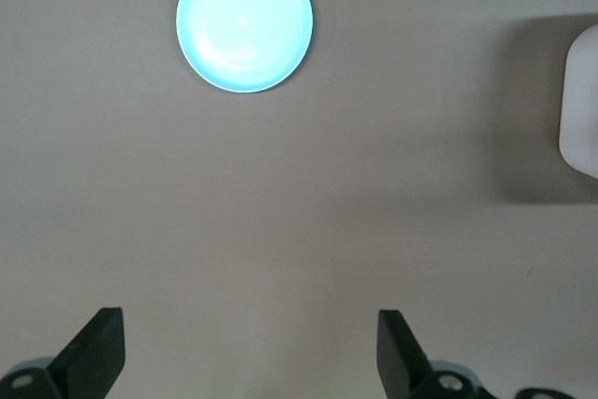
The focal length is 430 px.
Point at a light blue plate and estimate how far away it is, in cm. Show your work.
Pixel: (245, 16)
Opposite edges: (176, 21), (312, 21)
Apparent span = 312 - 176 = 136 px
True span ≈ 18.6 cm
Depth = focal length × true span / apparent span = 430 × 18.6 / 136 = 58.8 cm
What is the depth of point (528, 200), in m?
0.618
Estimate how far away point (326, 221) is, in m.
0.645
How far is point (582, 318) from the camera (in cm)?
64.6
